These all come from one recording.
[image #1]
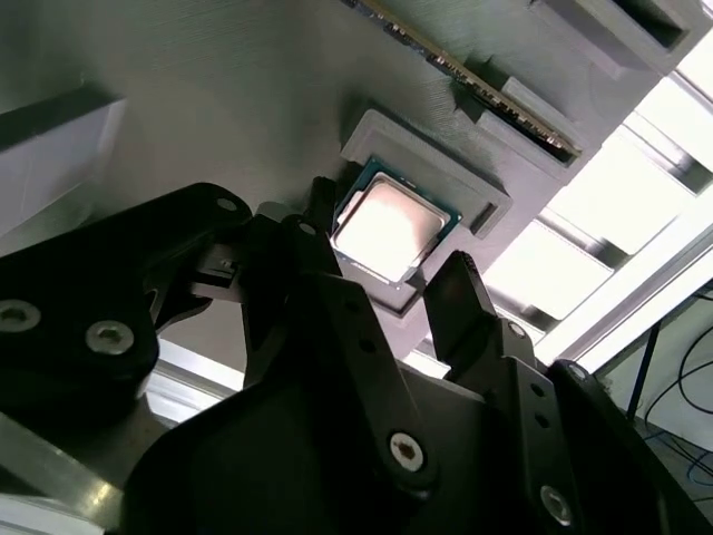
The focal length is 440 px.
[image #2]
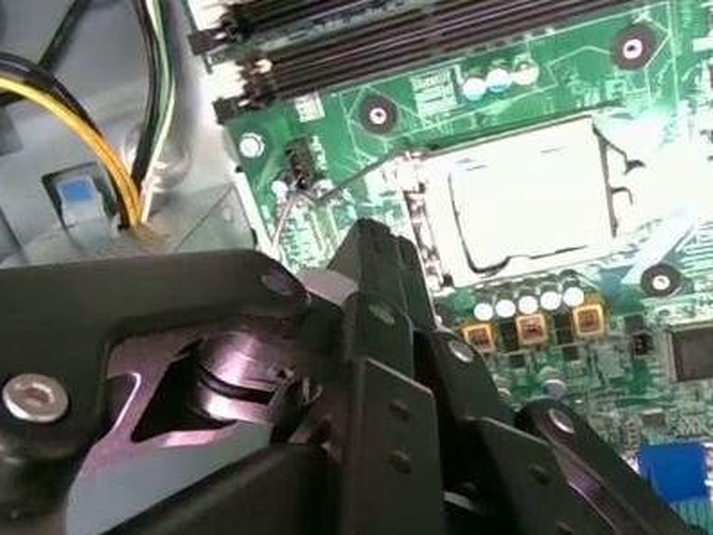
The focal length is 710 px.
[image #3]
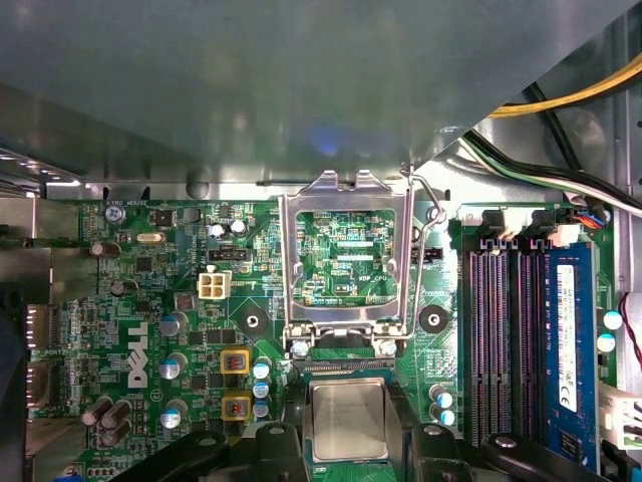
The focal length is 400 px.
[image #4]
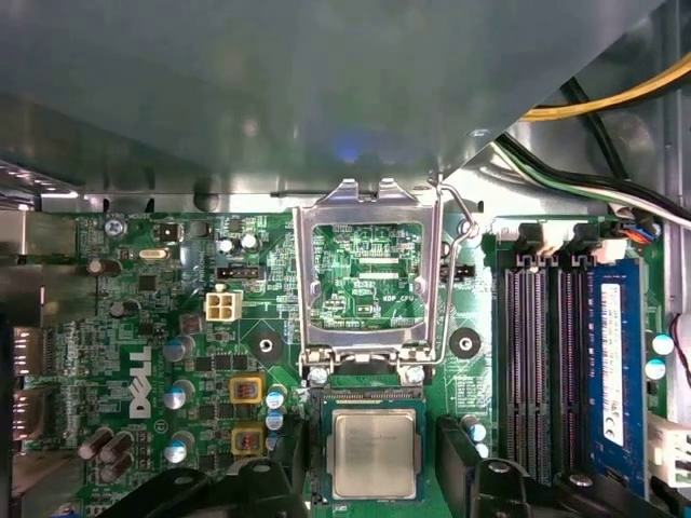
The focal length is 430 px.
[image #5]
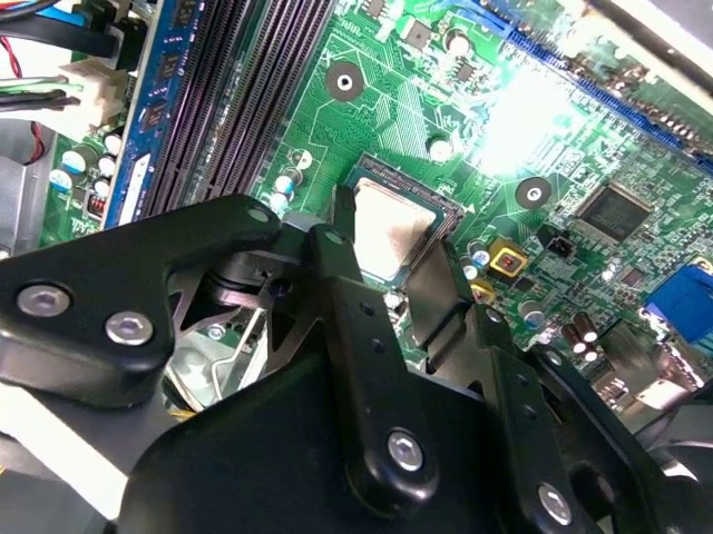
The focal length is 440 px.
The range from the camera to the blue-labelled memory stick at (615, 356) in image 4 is 14.2cm.
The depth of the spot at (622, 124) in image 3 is 18.0cm.
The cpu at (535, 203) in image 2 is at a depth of 22.6cm.
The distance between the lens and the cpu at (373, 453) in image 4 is 15.2cm.
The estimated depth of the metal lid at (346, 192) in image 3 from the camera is 13.9cm.
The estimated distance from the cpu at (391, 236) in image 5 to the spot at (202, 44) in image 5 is 8.6cm.
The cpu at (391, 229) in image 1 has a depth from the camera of 15.0cm.
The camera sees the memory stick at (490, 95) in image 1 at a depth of 11.6cm.
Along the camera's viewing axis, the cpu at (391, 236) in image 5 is 16.0cm out.
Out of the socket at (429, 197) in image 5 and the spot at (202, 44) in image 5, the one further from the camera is the socket at (429, 197) in image 5.
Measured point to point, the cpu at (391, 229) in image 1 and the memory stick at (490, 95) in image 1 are 5.3cm apart.
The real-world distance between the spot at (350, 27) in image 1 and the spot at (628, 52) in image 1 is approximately 7.6cm.
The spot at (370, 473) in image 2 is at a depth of 7.8cm.
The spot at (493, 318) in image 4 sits 16.3cm from the camera.
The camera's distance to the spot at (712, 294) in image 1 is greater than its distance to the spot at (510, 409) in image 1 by 92.8cm.
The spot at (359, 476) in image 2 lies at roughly 7.7cm from the camera.
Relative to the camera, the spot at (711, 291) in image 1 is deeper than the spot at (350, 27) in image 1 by 87.7cm.
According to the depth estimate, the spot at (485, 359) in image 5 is 10.3cm from the camera.
